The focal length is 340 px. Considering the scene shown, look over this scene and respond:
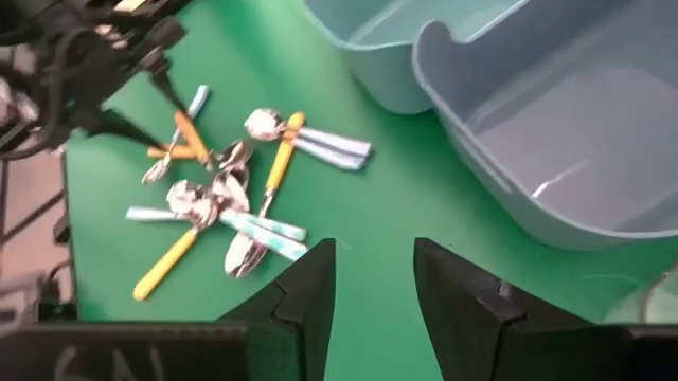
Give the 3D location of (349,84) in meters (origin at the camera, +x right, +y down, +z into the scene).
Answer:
(0.008, -0.125, 0.388)

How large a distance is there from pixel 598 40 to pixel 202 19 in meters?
0.539

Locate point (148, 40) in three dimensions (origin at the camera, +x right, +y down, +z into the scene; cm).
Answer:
(-19.0, -15.1, 33.4)

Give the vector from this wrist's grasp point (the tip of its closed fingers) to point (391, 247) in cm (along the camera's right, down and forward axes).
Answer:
(3.3, 2.8, 19.1)

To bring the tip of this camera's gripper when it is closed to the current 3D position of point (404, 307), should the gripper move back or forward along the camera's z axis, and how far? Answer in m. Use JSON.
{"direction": "forward", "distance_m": 0.170}

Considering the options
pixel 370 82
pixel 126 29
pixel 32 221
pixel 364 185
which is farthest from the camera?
pixel 126 29

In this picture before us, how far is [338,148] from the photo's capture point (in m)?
0.350

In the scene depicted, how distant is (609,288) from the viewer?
0.767ft

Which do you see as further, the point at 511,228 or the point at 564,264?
the point at 511,228

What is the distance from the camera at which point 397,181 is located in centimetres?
32.2

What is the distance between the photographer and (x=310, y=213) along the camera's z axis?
0.343 m

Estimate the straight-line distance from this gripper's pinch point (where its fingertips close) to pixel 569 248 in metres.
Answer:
0.185

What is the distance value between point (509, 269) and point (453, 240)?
0.046 metres

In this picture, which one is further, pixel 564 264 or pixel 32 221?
pixel 32 221

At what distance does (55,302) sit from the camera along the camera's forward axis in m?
0.395

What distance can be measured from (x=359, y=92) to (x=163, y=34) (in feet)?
0.669

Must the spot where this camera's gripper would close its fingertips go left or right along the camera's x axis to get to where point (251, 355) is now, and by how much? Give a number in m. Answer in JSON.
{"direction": "left", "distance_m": 0.020}

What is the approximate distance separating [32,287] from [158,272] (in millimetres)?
177

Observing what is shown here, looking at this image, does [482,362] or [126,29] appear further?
[126,29]

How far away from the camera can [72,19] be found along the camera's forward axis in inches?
11.66

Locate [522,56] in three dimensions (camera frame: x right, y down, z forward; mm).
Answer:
(153, -117, 288)

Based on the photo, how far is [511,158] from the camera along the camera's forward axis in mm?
288

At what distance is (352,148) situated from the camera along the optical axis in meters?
0.342

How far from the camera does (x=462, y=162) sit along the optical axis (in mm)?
305

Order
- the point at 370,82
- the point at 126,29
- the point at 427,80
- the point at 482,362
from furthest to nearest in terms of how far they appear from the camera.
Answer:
the point at 126,29 > the point at 370,82 > the point at 427,80 > the point at 482,362

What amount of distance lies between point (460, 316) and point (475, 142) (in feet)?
0.437

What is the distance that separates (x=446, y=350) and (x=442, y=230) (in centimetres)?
21.7
